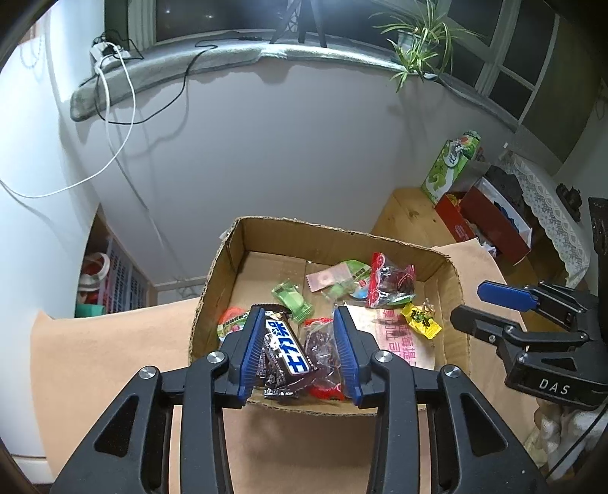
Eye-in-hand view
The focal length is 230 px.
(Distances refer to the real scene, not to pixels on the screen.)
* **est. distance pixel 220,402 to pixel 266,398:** 114 millimeters
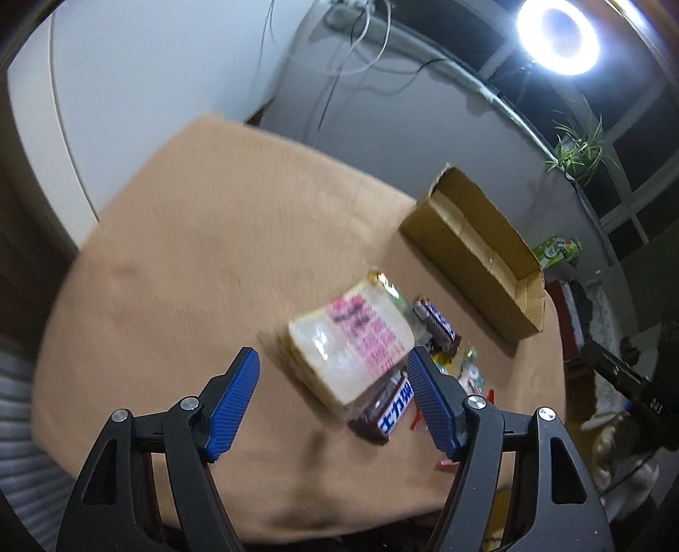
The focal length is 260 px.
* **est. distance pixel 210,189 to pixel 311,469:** 283 millimeters
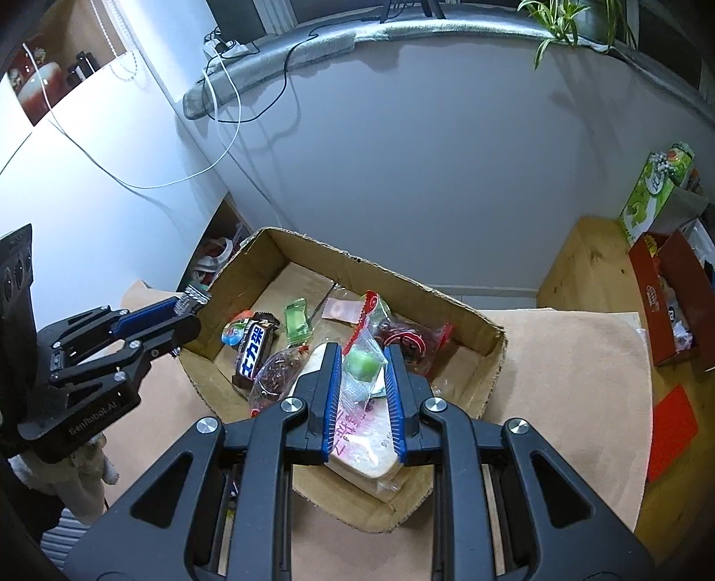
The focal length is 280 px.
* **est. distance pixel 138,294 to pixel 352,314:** 427 millimeters
